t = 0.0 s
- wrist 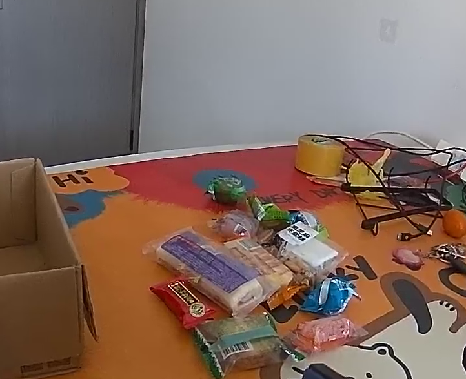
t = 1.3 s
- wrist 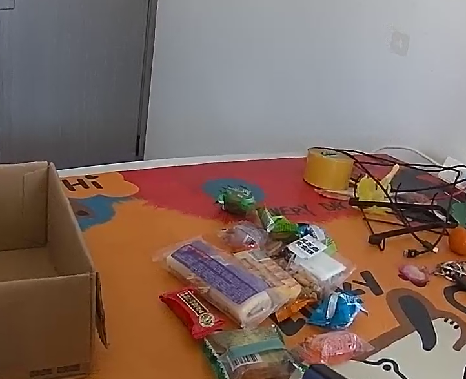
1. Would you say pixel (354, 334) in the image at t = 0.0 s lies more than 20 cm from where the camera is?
Yes
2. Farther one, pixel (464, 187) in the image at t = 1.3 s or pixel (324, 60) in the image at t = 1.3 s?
pixel (324, 60) in the image at t = 1.3 s
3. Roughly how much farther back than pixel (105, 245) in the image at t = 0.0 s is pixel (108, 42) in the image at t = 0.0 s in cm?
It's 156.5 cm farther away.
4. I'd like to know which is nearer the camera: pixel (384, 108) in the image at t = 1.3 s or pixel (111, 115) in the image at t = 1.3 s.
Pixel (384, 108) in the image at t = 1.3 s is closer to the camera.
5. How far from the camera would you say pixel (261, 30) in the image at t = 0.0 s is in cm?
147.1 cm or so.
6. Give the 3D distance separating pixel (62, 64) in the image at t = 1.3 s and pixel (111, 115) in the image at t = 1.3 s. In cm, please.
Just about 35.2 cm.
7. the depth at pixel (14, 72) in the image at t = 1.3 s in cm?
That's 185.2 cm.
